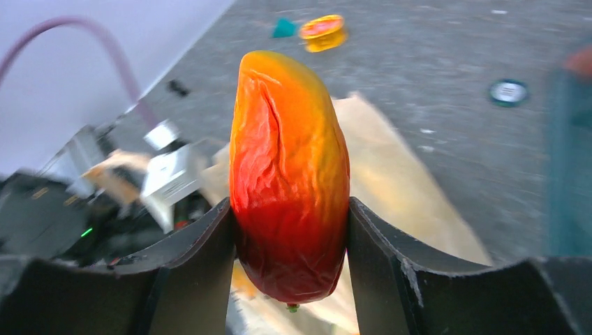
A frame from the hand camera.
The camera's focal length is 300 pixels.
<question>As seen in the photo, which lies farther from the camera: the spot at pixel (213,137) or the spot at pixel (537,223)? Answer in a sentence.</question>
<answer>Of the two, the spot at pixel (213,137) and the spot at pixel (537,223), the farther is the spot at pixel (213,137).</answer>
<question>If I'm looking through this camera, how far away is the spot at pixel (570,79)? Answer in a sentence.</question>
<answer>From the look of it, the spot at pixel (570,79) is 34.3 cm from the camera.</answer>
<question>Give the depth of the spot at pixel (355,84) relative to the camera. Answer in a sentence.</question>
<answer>The distance from the camera to the spot at pixel (355,84) is 44.7 cm.</answer>
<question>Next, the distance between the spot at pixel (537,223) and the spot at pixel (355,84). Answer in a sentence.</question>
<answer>The straight-line distance between the spot at pixel (537,223) and the spot at pixel (355,84) is 27.8 cm.</answer>
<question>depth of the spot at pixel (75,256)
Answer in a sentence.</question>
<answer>From the lens, the spot at pixel (75,256) is about 24.6 cm away.</answer>
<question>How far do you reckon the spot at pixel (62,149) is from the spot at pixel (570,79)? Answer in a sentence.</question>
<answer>The segment joining the spot at pixel (62,149) and the spot at pixel (570,79) has a length of 88.8 cm.</answer>
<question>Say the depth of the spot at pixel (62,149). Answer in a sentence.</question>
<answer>The distance between the lens and the spot at pixel (62,149) is 65.9 cm.</answer>
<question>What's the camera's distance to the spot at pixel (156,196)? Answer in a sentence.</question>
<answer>The photo places the spot at pixel (156,196) at a depth of 25.1 cm.</answer>
